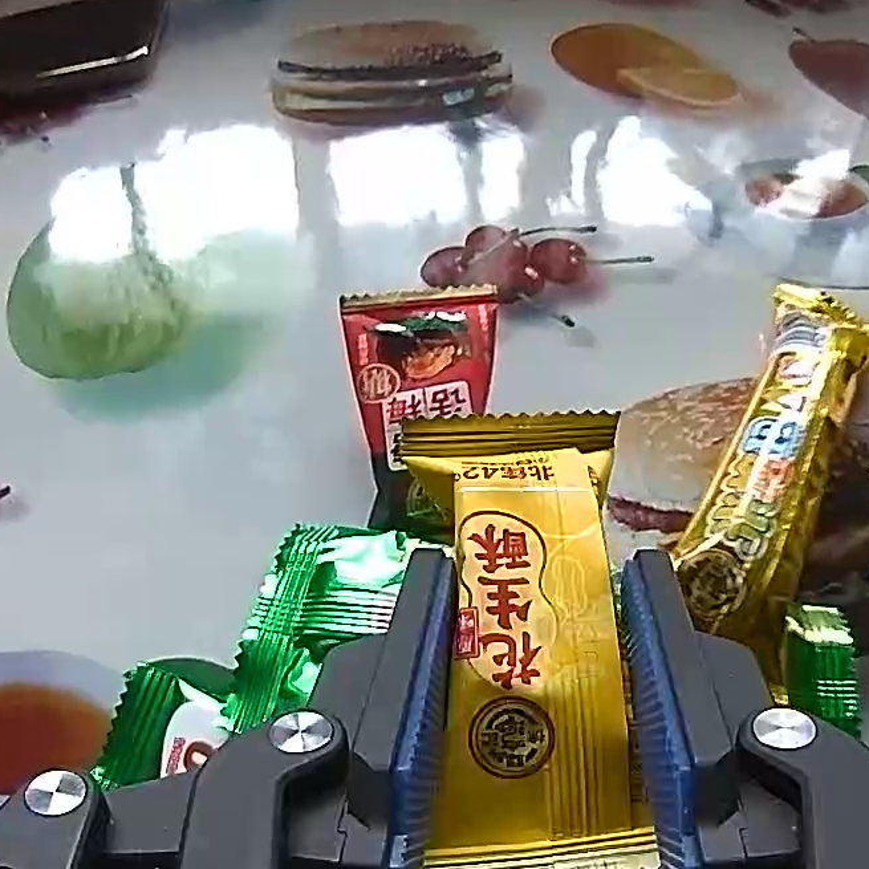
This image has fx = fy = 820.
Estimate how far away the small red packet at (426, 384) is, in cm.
19.3
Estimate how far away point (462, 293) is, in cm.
20.0
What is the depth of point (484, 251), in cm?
23.9
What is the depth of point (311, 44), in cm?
30.7
